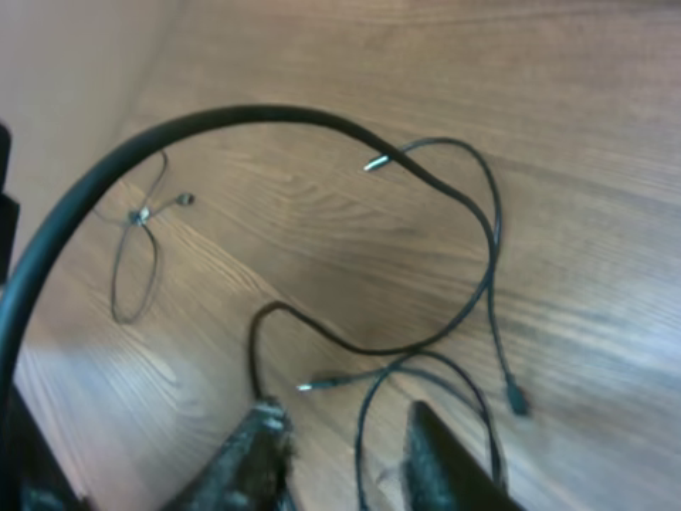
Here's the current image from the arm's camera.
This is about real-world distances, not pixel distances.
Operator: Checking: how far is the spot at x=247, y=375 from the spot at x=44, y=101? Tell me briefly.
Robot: roughly 601 mm
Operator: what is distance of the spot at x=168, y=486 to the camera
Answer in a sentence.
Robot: I'd say 526 mm.
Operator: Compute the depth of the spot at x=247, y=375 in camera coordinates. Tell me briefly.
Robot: About 505 mm from the camera.
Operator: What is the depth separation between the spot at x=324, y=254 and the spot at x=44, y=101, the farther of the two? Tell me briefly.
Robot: Roughly 270 mm farther from the camera.
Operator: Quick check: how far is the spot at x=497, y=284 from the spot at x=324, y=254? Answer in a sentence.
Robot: They're about 188 mm apart.
